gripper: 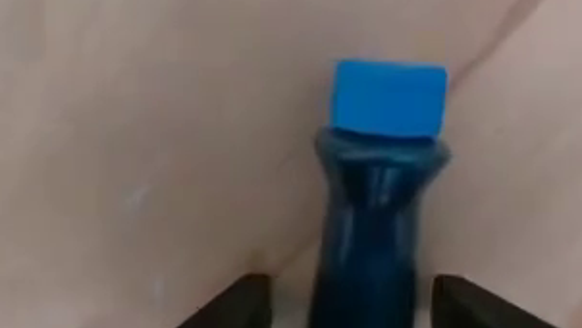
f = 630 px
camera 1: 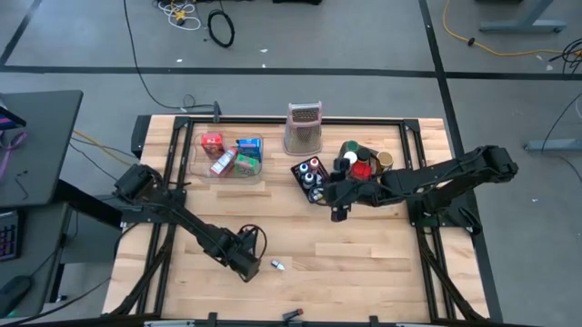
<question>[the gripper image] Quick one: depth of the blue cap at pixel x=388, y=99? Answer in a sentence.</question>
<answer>I'd estimate 8.0 centimetres.</answer>
